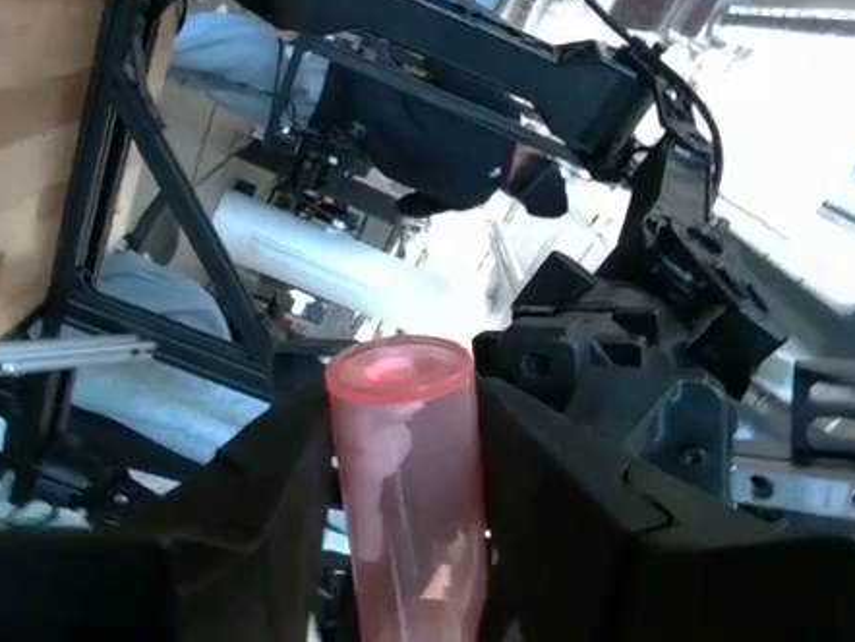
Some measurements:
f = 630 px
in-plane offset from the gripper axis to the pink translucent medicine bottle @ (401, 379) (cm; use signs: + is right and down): (0, -1)
